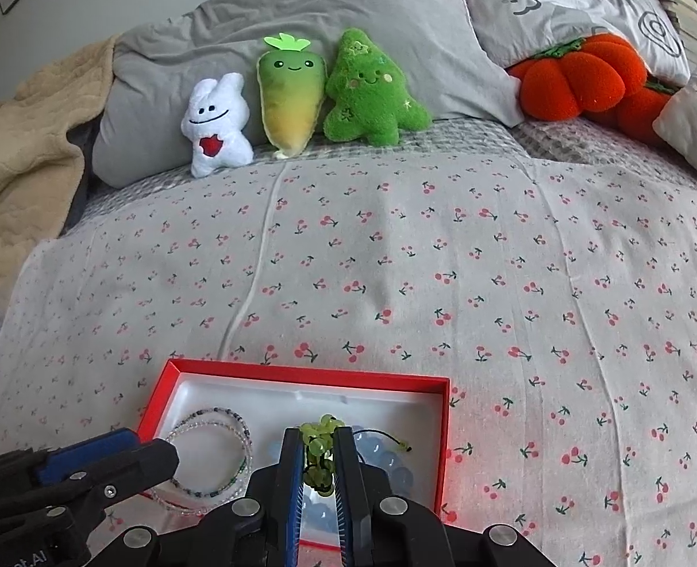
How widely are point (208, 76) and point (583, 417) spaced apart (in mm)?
728

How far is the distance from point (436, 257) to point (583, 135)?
1.533ft

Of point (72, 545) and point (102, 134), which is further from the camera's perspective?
point (102, 134)

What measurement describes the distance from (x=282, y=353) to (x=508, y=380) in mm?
164

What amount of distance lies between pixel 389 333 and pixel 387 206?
0.140 m

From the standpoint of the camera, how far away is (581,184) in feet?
1.131

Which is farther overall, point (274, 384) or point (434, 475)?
point (274, 384)

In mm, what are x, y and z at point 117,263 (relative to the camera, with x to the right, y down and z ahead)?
(-299, -39, 394)

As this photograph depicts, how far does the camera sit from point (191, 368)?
8.34 inches

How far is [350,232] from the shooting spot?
13.23 inches

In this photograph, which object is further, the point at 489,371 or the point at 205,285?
the point at 205,285

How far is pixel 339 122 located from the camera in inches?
19.93

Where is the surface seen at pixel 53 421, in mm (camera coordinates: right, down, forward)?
(-295, 123, 242)

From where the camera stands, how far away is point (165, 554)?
0.053 meters

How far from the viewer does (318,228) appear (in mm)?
348

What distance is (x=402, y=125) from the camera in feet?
1.692

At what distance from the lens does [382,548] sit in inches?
2.37
